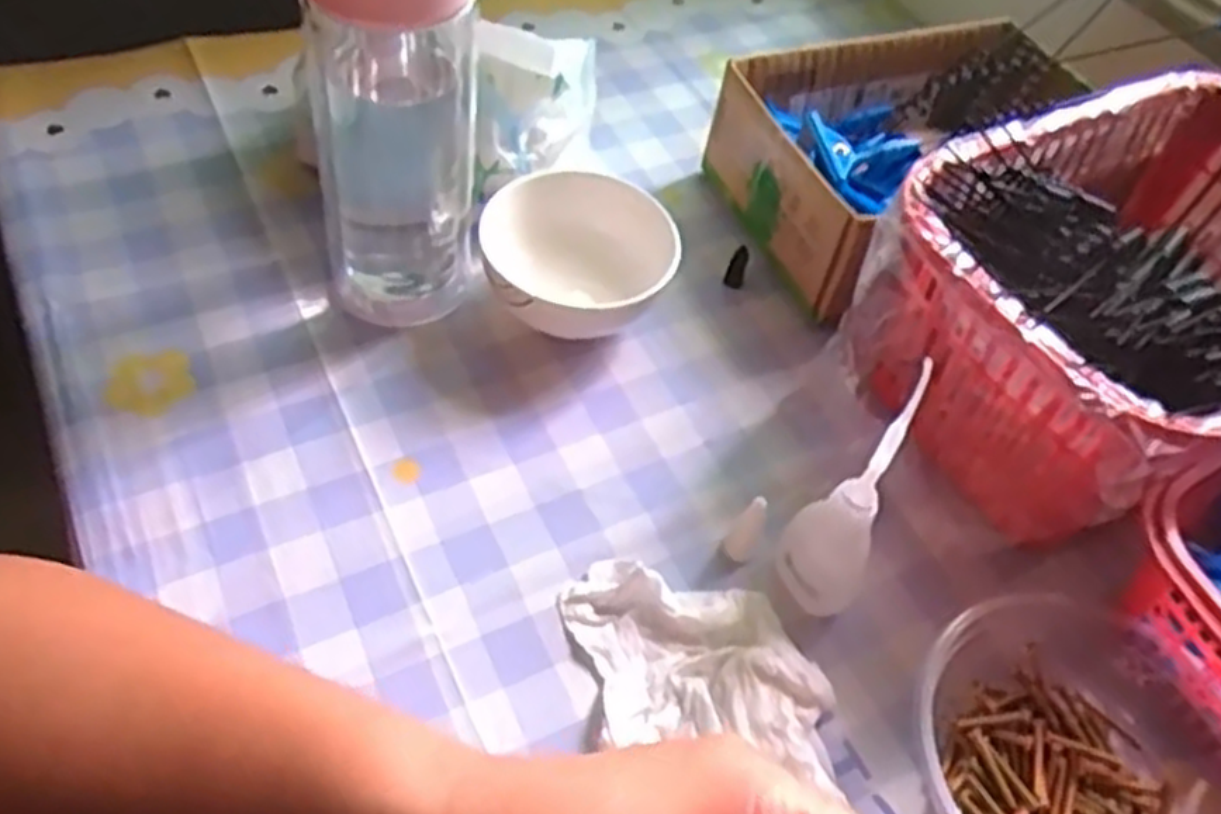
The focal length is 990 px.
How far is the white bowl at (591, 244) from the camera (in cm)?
46.9
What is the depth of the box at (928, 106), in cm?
52.2
